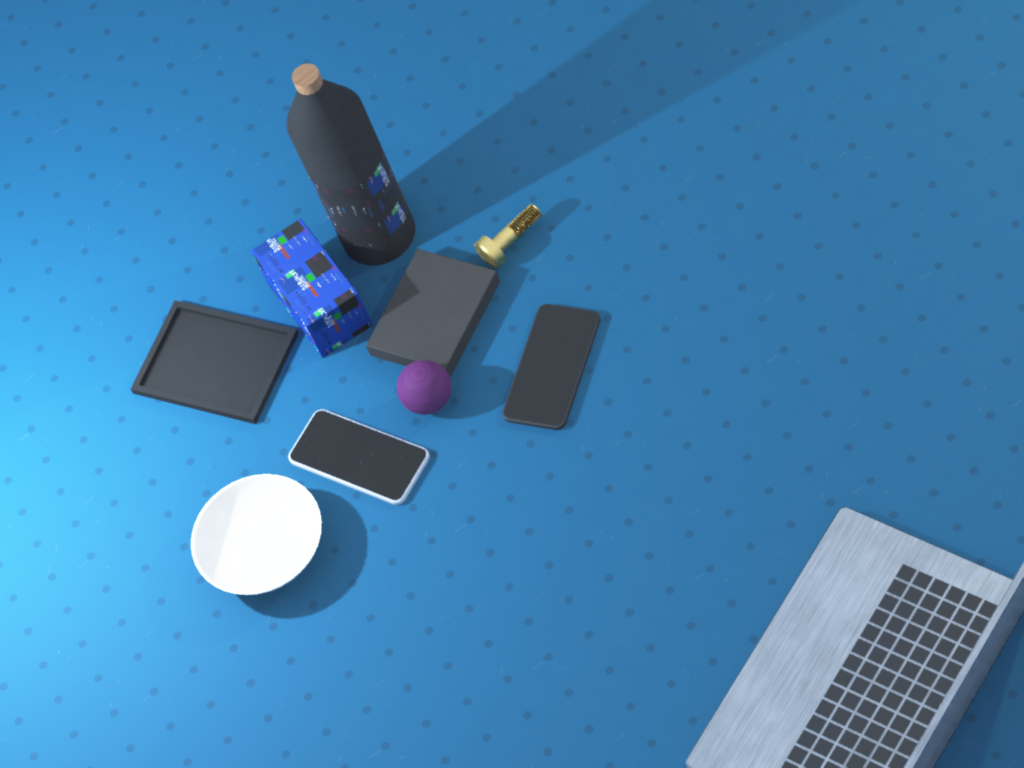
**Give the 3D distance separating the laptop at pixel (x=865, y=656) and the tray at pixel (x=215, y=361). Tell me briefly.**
About 85 cm, straight-line.

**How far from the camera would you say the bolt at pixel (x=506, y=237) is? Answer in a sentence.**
I'd estimate 348 cm.

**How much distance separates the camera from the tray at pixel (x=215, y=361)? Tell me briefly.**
351 cm, roughly.

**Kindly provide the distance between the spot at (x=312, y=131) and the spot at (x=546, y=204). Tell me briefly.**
~33 cm

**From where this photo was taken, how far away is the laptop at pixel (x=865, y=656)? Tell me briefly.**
Close to 313 cm.

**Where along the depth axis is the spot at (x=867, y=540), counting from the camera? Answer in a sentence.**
I'd say 320 cm.

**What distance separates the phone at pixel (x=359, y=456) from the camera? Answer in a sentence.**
It's about 339 cm away.

